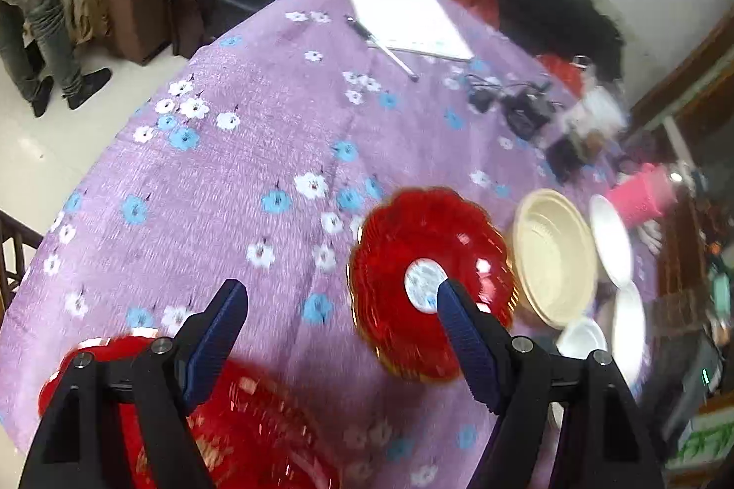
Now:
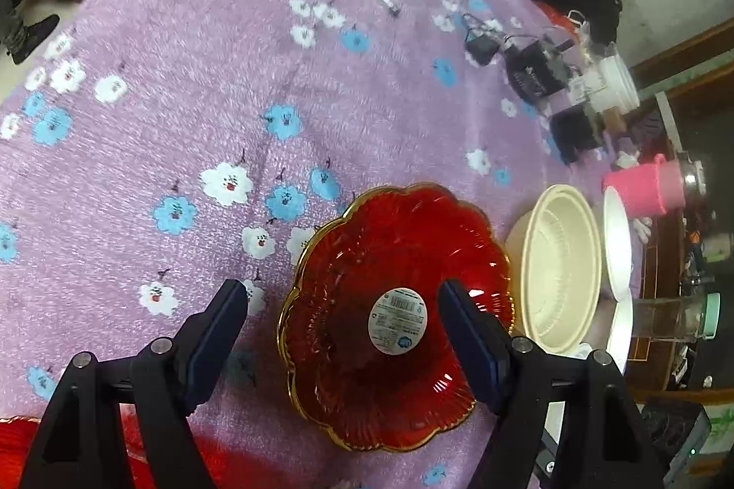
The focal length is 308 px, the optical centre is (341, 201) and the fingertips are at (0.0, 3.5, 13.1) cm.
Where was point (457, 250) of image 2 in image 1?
[467, 236]
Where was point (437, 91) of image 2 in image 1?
[447, 133]
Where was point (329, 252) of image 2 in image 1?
[376, 232]
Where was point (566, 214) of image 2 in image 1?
[557, 217]
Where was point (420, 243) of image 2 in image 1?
[439, 230]
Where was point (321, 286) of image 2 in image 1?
[372, 254]
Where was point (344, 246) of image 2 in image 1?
[386, 229]
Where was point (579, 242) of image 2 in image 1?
[571, 238]
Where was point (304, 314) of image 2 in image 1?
[361, 273]
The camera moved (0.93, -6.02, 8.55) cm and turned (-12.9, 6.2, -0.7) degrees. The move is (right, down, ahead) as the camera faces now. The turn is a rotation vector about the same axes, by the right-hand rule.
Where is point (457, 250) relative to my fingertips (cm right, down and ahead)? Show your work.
Match in image 1: (467, 236)
Lens distortion: small
Without the rotation = (467, 236) rotated by (12.9, -6.2, 0.7) degrees = (429, 168)
Shift in y = 168 − 250 = -82 px
Pixels from centre = 168 − 201 = -33 px
Depth = (focal length × move down − pixels from centre × move ahead) / shift = (308 × (-6.02) − (-33) × 8.55) / (-82) = (-1854.16 − (-282.15)) / (-82) = -1572.01 / (-82) = 19.2 cm
Right of the camera ≈ 7.7 cm
Down from the camera ≈ 3.3 cm
From the fingertips = (right, down, depth) − fingertips = (7.7, 3.3, 19.2) − (0.0, 3.5, 13.1) = (7.7, -0.2, 6.1) cm
Between the fingers? no
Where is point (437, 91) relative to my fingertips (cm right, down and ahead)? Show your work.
Match in image 1: (447, 133)
Lens distortion: too large to triangulate
Depth ≈ 22.7 cm
Right of the camera ≈ 7.7 cm
Down from the camera ≈ -8.8 cm
From the fingertips = (right, down, depth) − fingertips = (7.7, -8.8, 22.7) − (0.0, 3.5, 13.1) = (7.7, -12.3, 9.6) cm
Between the fingers? no
